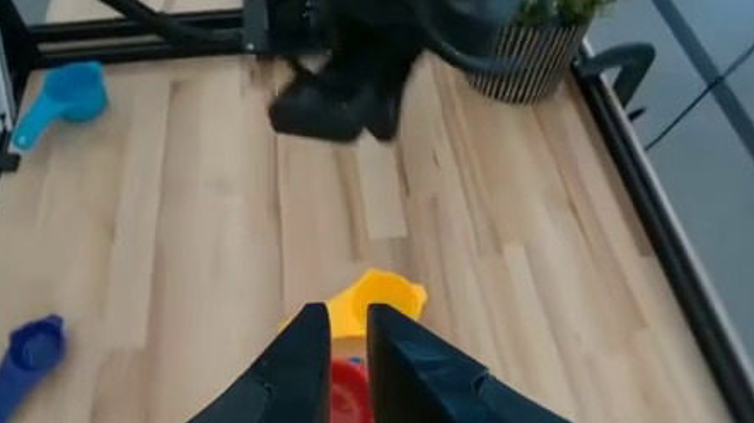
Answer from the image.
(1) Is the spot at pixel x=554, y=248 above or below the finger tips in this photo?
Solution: Above.
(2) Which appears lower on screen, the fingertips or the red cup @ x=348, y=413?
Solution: The red cup @ x=348, y=413.
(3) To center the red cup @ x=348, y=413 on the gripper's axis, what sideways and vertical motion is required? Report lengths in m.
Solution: Right 0.030 m and down 0.253 m.
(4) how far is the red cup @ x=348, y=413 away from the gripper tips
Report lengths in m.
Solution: Approximately 0.382 m.
